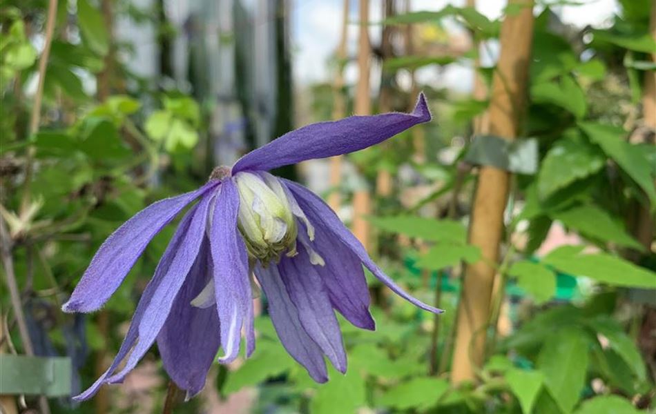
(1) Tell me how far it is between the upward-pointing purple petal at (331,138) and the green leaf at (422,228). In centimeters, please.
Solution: It's about 17.2 cm.
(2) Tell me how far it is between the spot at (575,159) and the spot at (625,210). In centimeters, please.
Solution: It's about 6.9 cm.
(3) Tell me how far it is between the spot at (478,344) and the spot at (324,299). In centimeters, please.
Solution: It's about 16.7 cm.
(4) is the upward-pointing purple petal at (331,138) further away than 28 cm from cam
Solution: no
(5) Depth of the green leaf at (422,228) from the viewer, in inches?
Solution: 15.1 in.
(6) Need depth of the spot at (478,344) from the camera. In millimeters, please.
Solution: Its depth is about 396 mm.
